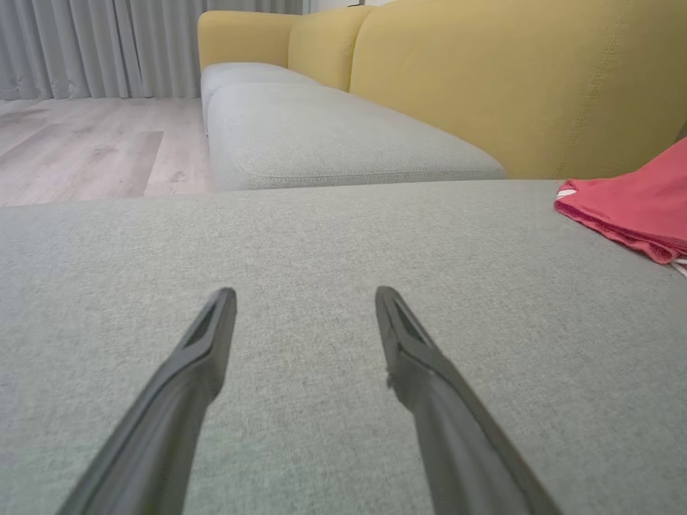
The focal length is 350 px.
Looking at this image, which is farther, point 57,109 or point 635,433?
point 57,109

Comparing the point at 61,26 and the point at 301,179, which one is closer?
the point at 301,179

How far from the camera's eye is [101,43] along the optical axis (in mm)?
2706

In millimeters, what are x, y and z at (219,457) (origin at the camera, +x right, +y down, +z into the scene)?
(-49, 80, 130)

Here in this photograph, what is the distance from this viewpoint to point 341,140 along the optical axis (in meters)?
0.67

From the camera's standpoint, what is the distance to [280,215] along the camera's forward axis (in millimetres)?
313

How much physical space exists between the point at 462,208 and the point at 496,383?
21.6 centimetres

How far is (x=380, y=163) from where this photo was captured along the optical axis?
622 millimetres

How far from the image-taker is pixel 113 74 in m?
2.84

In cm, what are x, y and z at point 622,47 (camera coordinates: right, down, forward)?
(46.4, -35.0, 61.6)

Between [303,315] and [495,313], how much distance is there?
119 millimetres

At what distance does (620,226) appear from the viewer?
0.33m

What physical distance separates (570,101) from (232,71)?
5.290 ft

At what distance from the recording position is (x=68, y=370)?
0.493ft

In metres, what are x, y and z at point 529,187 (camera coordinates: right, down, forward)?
(0.232, -0.087, 0.462)

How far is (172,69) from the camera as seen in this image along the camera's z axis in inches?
117.83

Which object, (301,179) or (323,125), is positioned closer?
(301,179)

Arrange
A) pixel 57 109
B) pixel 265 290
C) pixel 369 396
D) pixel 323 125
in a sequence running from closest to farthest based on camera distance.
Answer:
pixel 369 396 < pixel 265 290 < pixel 323 125 < pixel 57 109

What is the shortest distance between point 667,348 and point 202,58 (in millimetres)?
2860

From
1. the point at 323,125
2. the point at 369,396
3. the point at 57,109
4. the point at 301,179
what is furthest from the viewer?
the point at 57,109

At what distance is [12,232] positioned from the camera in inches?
10.22

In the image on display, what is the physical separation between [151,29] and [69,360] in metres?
3.62

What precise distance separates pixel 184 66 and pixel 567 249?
358.8cm
